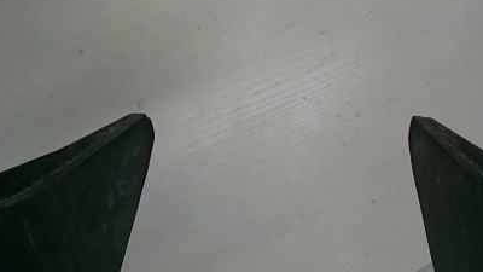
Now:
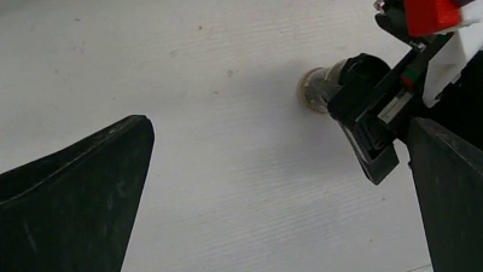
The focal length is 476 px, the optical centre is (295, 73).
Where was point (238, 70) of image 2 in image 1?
[151, 95]
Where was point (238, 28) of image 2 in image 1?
[136, 37]
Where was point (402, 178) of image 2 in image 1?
[393, 170]
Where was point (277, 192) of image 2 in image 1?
[240, 232]
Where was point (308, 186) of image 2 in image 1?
[278, 214]
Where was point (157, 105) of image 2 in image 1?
hidden
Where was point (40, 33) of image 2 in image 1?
out of view
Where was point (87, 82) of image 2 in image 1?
out of view
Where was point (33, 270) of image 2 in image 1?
on the gripper
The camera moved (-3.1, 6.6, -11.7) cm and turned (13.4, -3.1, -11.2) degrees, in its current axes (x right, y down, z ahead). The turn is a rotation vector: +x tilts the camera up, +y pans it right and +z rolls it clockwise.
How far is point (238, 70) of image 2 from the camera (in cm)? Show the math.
Match in image 1: (151, 95)
Lens distortion: small
With the camera's turn undone = (151, 95) rotated by (-13.4, 3.1, 11.2) degrees = (162, 181)
Parallax in y = 181 - 70 = 111 px
Pixels from centre = 181 - 73 = 108 px
Depth = (focal length * move down - pixels from centre * move ahead) / parallax = (476 * 6.6 - 108 * (-11.7)) / 111 = (3141.6 - (-1263.6)) / 111 = 4405.2 / 111 = 39.7 cm
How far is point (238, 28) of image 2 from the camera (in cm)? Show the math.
Match in image 1: (136, 37)
Lens distortion: small
With the camera's turn undone = (136, 37) rotated by (-13.4, 3.1, 11.2) degrees = (163, 120)
Parallax in y = 120 - 28 = 92 px
Pixels from centre = 120 - 73 = 47 px
Depth = (focal length * move down - pixels from centre * move ahead) / parallax = (476 * 6.6 - 47 * (-11.7)) / 92 = (3141.6 - (-549.9)) / 92 = 3691.5 / 92 = 40.1 cm
